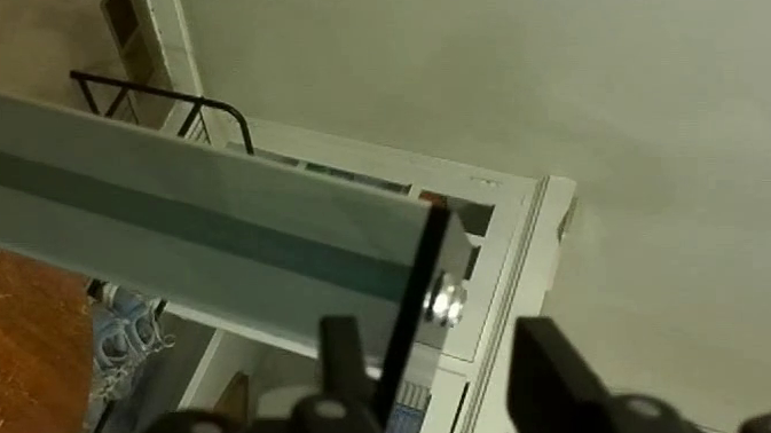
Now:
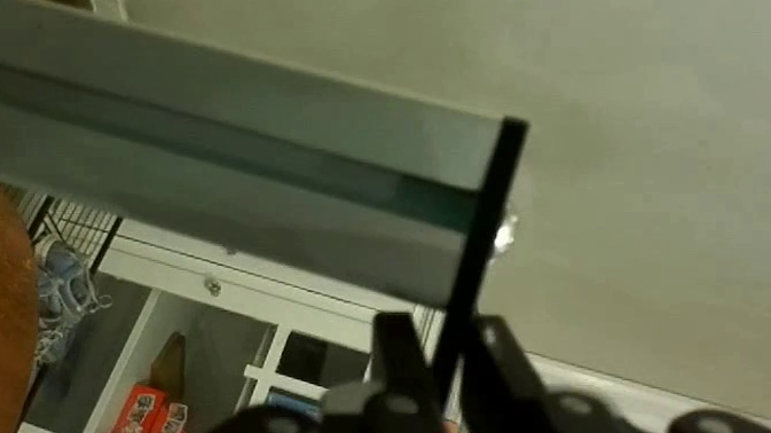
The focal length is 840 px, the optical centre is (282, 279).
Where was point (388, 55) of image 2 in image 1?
[450, 99]
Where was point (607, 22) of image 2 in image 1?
[670, 63]
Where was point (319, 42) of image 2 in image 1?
[381, 88]
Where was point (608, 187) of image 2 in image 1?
[678, 228]
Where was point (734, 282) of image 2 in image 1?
out of view
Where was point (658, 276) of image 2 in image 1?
[734, 319]
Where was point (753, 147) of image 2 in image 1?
out of view
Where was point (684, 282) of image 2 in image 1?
[762, 325]
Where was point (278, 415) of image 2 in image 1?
on the gripper
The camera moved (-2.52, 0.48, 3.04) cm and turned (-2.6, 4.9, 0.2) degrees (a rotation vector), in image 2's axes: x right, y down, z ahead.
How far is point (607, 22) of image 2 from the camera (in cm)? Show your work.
Match in image 1: (670, 63)
Lens distortion: small
Corrected for the turn = (670, 63) rotated by (2.6, -4.9, -0.2) degrees = (589, 29)
Shift in x = 589 - 607 = -18 px
Pixels from centre = 589 - 282 = 307 px
Depth = (focal length * move right - pixels from centre * move ahead) / shift = (840 * (-2.52) - 307 * 3.04) / (-18) = (-2116.8 - 933.28) / (-18) = -3050.08 / (-18) = 169.4 cm
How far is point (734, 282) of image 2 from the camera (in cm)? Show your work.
Match in image 1: out of view, so can't triangulate
Depth by eye ~ 223.4 cm
